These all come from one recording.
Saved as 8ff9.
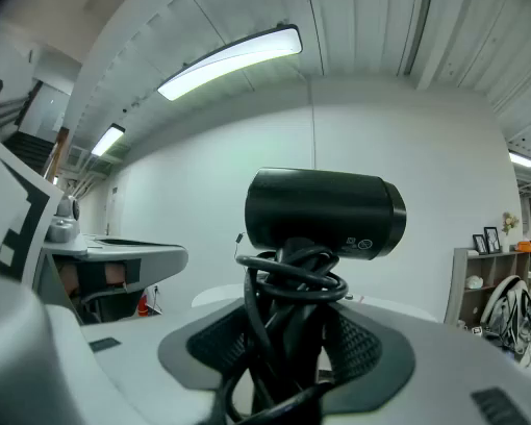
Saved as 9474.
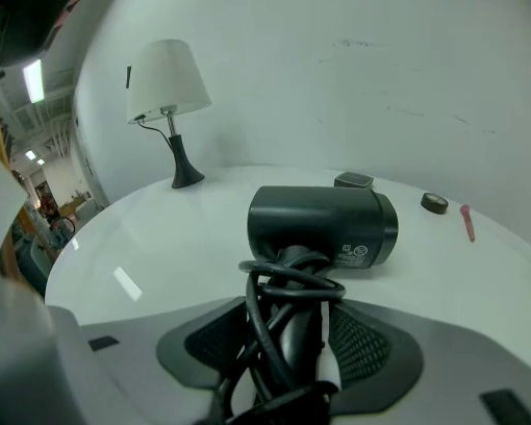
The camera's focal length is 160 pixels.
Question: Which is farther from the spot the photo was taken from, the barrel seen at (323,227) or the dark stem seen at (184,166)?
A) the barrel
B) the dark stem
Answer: B

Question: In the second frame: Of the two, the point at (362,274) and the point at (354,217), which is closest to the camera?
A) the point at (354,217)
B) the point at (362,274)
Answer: A

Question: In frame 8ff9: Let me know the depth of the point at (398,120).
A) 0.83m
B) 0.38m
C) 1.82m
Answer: A

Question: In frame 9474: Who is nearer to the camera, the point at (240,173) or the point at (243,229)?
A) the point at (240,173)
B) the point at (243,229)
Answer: B

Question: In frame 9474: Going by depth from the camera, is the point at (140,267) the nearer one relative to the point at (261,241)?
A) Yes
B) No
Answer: B

